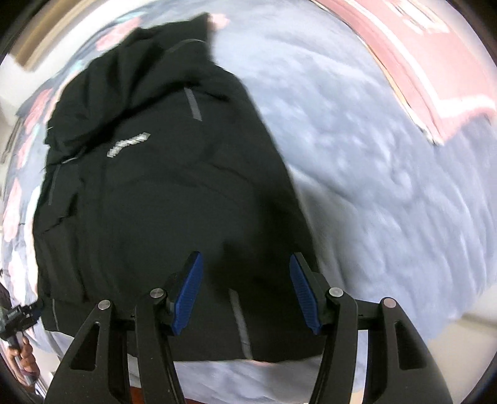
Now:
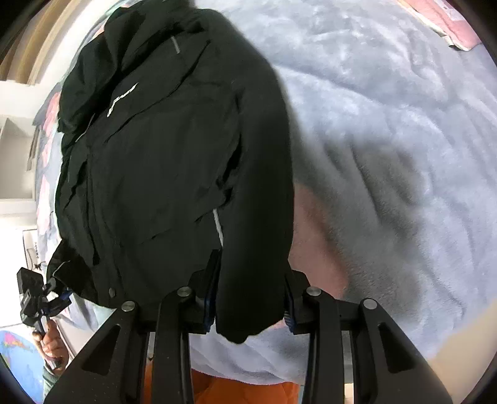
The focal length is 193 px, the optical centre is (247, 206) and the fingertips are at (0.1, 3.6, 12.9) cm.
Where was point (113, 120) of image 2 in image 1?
[117, 165]
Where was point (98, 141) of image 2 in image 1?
[94, 179]
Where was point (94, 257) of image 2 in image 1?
[83, 298]
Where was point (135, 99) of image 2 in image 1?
[146, 154]
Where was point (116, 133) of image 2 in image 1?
[123, 186]
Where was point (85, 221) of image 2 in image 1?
[73, 258]
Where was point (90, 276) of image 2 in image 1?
[76, 312]
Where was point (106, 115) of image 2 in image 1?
[106, 153]
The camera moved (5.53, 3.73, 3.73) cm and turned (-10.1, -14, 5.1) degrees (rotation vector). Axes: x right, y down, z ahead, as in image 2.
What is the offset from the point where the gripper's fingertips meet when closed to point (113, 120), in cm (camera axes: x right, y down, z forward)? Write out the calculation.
In image 1: (117, 165)
Lens distortion: too large to triangulate
Depth ~ 17.5 cm
Right of the camera ~ -16.3 cm
Down from the camera ~ -10.5 cm
From the fingertips = (right, down, depth) - fingertips = (-16.3, -10.5, 17.5) - (0.1, 3.6, 12.9) = (-16.4, -14.1, 4.6) cm
If I closed now, would that point be between the fingertips? no
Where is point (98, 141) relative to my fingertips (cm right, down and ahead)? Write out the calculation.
In image 1: (94, 179)
Lens distortion: too large to triangulate
Depth ~ 19.4 cm
Right of the camera ~ -20.6 cm
Down from the camera ~ -9.0 cm
From the fingertips = (right, down, depth) - fingertips = (-20.6, -9.0, 19.4) - (0.1, 3.6, 12.9) = (-20.7, -12.6, 6.5) cm
If I closed now, would that point be between the fingertips? no
